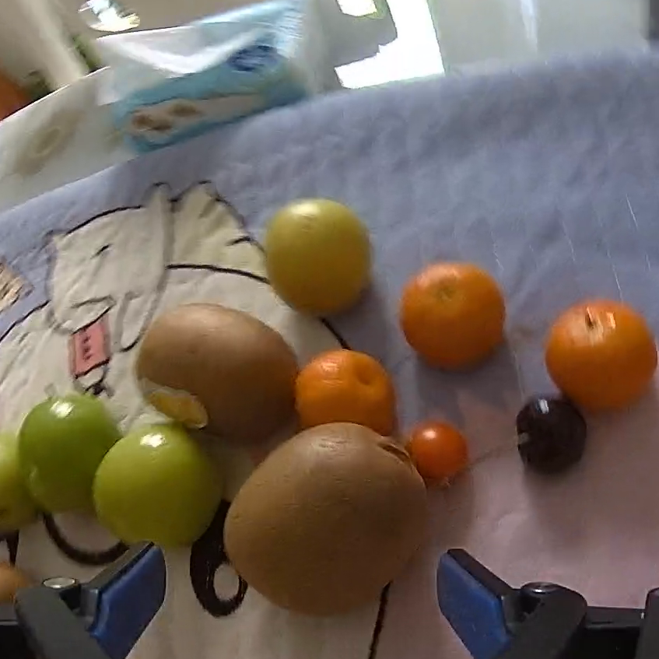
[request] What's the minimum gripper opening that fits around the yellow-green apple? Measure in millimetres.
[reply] 43
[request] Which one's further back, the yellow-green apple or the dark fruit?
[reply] yellow-green apple
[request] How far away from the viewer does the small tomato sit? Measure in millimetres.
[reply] 194
